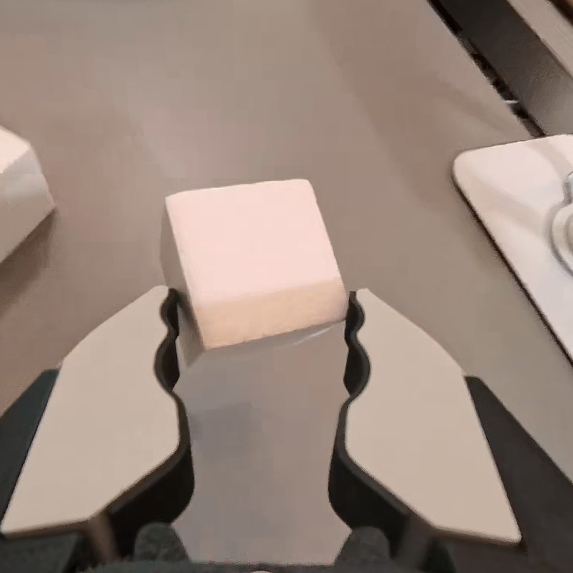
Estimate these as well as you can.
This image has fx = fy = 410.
Q: How far is the surface at [219, 201] from me, looking through this camera?
A) 20.2 centimetres
B) 12.9 centimetres
A: B) 12.9 centimetres
Q: what depth is the surface at [464, 533] at
A) 6.1 centimetres
B) 4.1 centimetres
C) 2.7 centimetres
A: A) 6.1 centimetres
Q: Between the surface at [390, 364] and the white foam cube at [249, 251], which is at greater depth?
A) the white foam cube at [249, 251]
B) the surface at [390, 364]
A: A) the white foam cube at [249, 251]
Q: Estimate the distance from the camera to the surface at [176, 317].
A) 6.2 centimetres
B) 3.2 centimetres
C) 12.2 centimetres
A: C) 12.2 centimetres
